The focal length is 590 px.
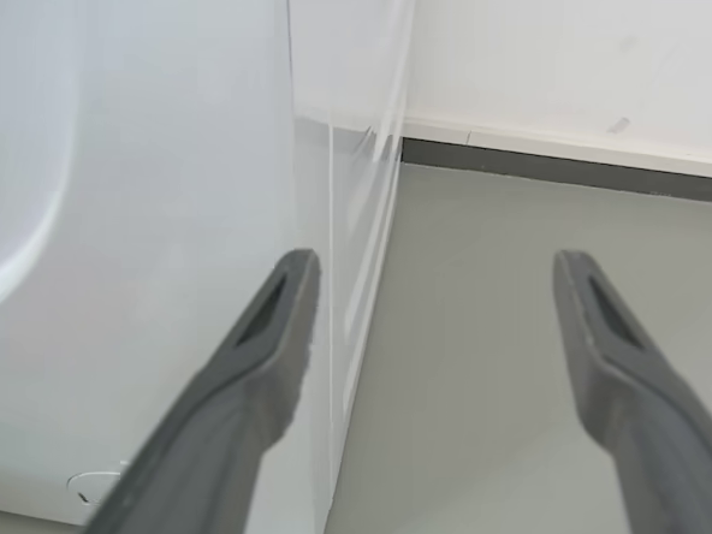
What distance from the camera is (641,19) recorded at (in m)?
0.690

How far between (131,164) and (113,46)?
0.148 ft

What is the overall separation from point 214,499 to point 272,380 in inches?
0.78

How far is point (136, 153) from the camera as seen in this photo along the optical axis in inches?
8.62

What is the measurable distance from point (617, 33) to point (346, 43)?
582mm

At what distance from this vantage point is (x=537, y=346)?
0.650 m

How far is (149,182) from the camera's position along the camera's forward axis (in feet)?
0.745

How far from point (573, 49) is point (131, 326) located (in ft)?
2.199

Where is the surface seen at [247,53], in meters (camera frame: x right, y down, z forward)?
(-0.033, -0.066, 0.184)

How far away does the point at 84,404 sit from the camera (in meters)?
0.349

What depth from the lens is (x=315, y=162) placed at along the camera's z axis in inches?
9.71

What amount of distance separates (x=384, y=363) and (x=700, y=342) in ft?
1.200

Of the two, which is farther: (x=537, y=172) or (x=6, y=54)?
(x=537, y=172)

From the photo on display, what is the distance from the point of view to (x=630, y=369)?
0.270 feet

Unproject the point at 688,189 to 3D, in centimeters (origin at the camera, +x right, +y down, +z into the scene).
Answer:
(49.5, -11.5, 83.0)

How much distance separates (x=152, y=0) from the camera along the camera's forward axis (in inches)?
7.01

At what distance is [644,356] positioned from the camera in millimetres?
84

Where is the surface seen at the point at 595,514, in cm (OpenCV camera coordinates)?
(21.1, 21.8, 51.2)

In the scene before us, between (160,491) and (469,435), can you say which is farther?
(469,435)

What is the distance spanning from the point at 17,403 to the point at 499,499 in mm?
381

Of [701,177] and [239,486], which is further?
[701,177]

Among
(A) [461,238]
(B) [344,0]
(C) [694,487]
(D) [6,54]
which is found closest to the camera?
(C) [694,487]

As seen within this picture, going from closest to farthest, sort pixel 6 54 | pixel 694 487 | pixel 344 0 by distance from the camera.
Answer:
pixel 694 487 → pixel 6 54 → pixel 344 0
